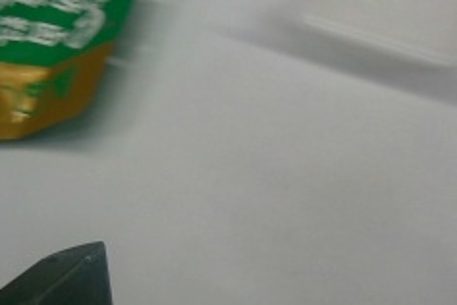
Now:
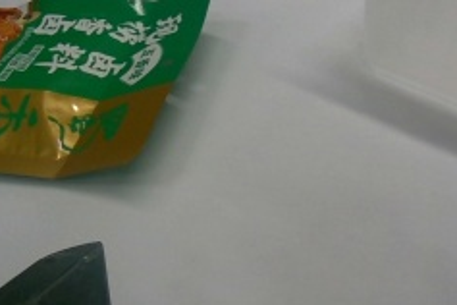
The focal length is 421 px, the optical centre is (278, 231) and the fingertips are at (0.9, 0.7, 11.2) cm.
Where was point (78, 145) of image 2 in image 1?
[35, 108]
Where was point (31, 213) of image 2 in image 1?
out of view
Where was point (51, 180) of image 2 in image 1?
[11, 141]
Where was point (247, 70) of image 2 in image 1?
[186, 29]
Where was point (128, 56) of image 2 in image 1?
[71, 24]
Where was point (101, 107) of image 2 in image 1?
[52, 72]
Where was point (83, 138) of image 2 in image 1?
[40, 101]
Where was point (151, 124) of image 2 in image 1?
[96, 79]
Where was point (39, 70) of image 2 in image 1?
out of view
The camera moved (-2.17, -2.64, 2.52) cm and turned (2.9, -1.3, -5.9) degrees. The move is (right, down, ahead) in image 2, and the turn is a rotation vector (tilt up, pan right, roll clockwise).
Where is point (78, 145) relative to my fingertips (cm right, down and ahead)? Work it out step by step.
In image 1: (35, 108)
Lens distortion: small
Corrected for the turn = (35, 108) rotated by (-2.9, 1.3, 5.9) degrees = (63, 109)
Disparity in y = 109 − 145 = -36 px
Pixels from centre = 109 − 231 = -122 px
Depth = (focal length × move down − pixels from centre × move ahead) / disparity = (421 × (-2.64) − (-122) × 2.52) / (-36) = (-1111.44 − (-307.44)) / (-36) = -804 / (-36) = 22.3 cm
Right of the camera = (x − centre x) × depth / focal length = (78 − 278) × 22.3 / 421 = -10.6 cm
Down from the camera = (y − centre y) × depth / focal length = (145 − 231) × 22.3 / 421 = -4.6 cm
From the fingertips = (right, down, depth) − fingertips = (-10.6, -4.6, 22.3) − (0.9, 0.7, 11.2) = (-11.5, -5.3, 11.1) cm
Between the fingers? no
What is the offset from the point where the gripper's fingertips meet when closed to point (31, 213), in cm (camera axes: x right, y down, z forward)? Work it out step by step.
In image 1: out of view, so can't triangulate
Depth ≈ 20.2 cm
Right of the camera ≈ -12.0 cm
Down from the camera ≈ -0.9 cm
From the fingertips = (right, down, depth) − fingertips = (-12.0, -0.9, 20.2) − (0.9, 0.7, 11.2) = (-12.9, -1.6, 9.0) cm
Between the fingers? no
